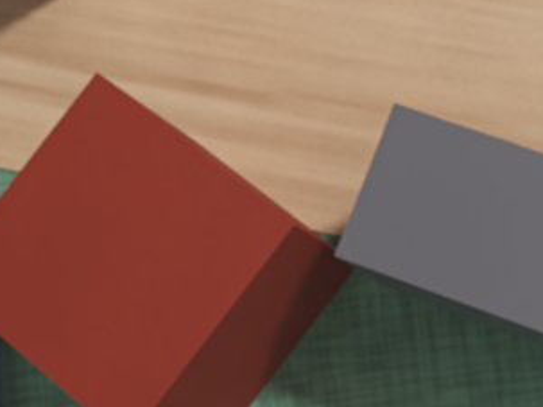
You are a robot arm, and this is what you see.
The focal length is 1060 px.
Input: Taking depth into account, what's the distance between point (529, 8) and the block seen at (506, 235)? Reply in plain English.
Output: The distance from point (529, 8) to the block seen at (506, 235) is 2.9 inches.
Input: How far off is the block seen at (506, 235) from whoever took this picture? Reply in plain English.
Output: The camera's distance to the block seen at (506, 235) comes out to 7.2 inches.
Input: So how far away from us is point (133, 178) in this picture? Reply in plain English.
Output: From the lens, point (133, 178) is about 7.9 inches away.
Input: Answer this for the image: point (411, 173) closer to the camera than point (484, 402)?
Output: yes
Input: Does the camera see point (85, 329) from a shorter distance than point (529, 8)?
Output: yes
Input: Where along the depth axis is point (531, 269), counting from the camera? Reply in plain English.
Output: The estimated depth of point (531, 269) from the camera is 7.1 inches.
